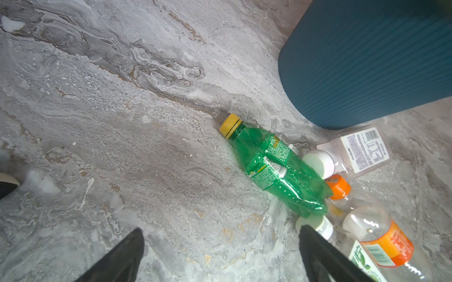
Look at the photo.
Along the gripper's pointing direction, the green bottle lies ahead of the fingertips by 9 cm.
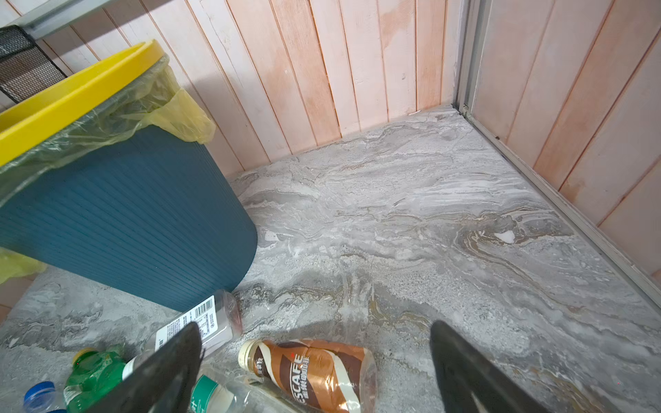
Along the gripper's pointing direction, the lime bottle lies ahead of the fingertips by 13 cm.
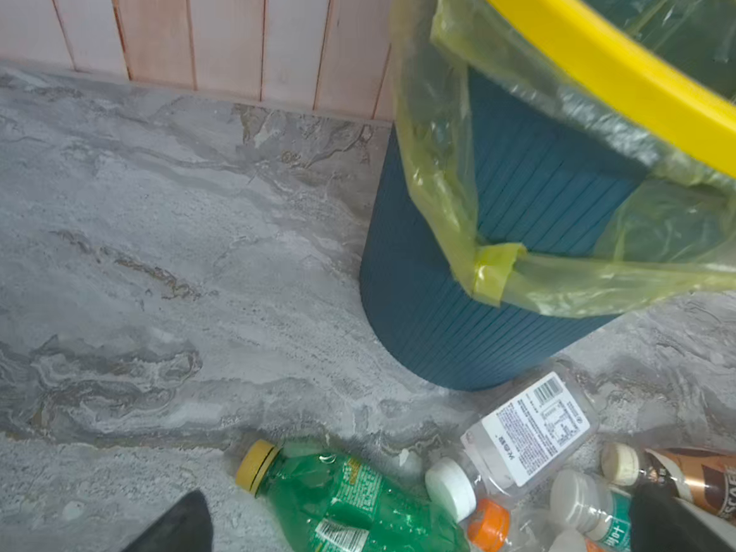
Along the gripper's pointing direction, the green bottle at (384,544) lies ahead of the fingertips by 11 cm.
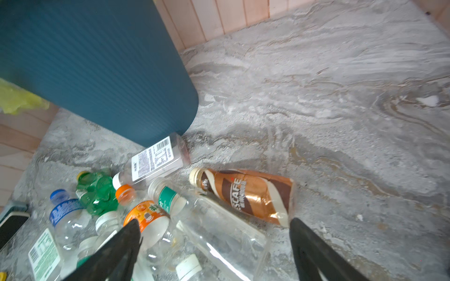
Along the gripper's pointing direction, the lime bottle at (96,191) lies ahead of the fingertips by 18 cm.
